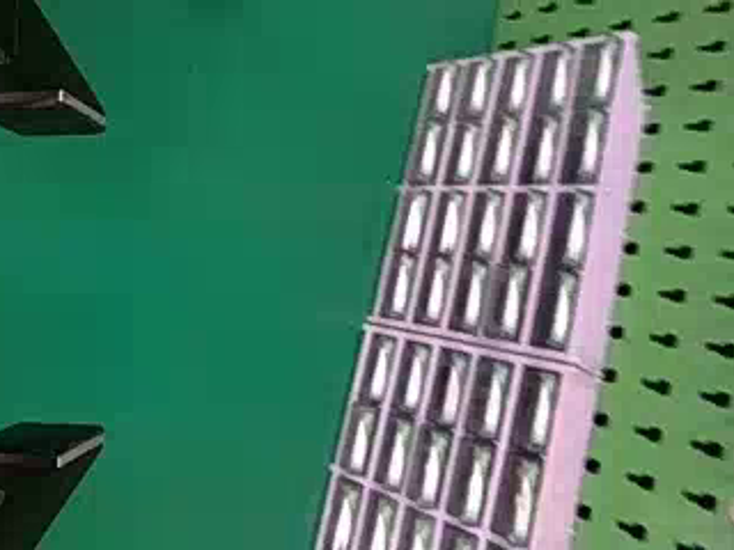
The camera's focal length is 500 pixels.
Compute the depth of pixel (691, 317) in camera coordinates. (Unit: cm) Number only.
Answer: 54.2
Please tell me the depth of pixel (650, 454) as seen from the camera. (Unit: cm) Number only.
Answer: 52.9
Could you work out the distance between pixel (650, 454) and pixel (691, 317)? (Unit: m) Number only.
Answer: 0.150
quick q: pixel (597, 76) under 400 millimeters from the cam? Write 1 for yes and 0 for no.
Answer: 0
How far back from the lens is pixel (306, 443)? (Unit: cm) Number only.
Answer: 51.2
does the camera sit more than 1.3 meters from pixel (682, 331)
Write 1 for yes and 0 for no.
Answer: 0
